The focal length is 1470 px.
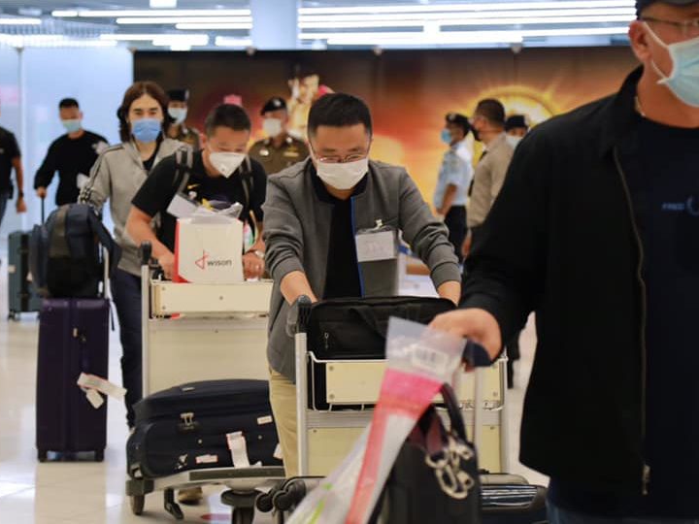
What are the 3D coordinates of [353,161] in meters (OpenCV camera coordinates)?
(0.01, -0.27, 3.99)

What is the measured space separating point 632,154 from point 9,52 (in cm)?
1797

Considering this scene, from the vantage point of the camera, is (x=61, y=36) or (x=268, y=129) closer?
(x=268, y=129)

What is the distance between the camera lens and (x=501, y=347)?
231cm

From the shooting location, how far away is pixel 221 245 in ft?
17.9

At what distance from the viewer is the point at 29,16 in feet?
63.0

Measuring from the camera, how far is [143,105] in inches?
277

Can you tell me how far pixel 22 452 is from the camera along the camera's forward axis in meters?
6.87

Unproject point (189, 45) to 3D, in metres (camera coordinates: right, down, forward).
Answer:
(-2.08, -2.82, 19.02)

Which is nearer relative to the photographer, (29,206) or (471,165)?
(471,165)

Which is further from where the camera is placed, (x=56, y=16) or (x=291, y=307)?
(x=56, y=16)

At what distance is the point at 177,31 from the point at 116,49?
101 centimetres

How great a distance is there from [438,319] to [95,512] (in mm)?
3718

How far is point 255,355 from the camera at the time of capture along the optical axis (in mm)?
5762

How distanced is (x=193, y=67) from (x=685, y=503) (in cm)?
1267

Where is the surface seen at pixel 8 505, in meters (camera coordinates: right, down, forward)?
(-1.36, 0.97, 5.80)

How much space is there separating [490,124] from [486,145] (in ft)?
0.55

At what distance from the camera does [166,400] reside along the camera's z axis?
5457mm

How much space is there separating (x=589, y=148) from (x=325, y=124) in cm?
178

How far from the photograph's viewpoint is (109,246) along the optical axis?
6584 mm

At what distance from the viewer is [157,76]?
1448 centimetres

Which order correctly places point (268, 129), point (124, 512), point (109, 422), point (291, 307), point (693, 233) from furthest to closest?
point (268, 129) > point (109, 422) > point (124, 512) > point (291, 307) > point (693, 233)

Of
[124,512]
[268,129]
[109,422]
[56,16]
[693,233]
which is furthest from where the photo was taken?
[56,16]
